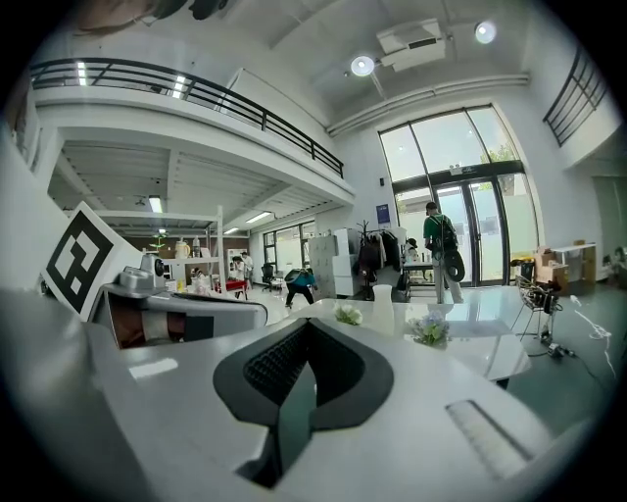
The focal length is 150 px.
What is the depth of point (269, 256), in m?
5.69
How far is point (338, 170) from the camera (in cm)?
392.1
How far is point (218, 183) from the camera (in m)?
2.50
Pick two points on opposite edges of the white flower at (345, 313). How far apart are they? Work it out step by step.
True size ≈ 15.0 cm
Edges: (333, 310), (361, 317)
Size in the image = sqrt((361 - 333)^2 + (317 - 310)^2) = 29 px
